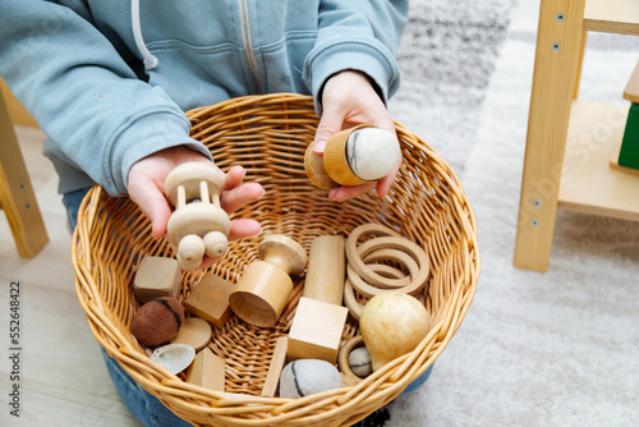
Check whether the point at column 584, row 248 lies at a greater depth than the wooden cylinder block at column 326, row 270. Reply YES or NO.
YES
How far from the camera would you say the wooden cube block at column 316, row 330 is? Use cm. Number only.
85.8
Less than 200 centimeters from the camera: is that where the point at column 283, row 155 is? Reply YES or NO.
YES
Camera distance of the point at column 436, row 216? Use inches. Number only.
36.6
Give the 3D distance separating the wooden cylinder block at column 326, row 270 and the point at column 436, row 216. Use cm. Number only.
12.0
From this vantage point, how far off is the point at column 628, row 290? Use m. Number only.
1.082
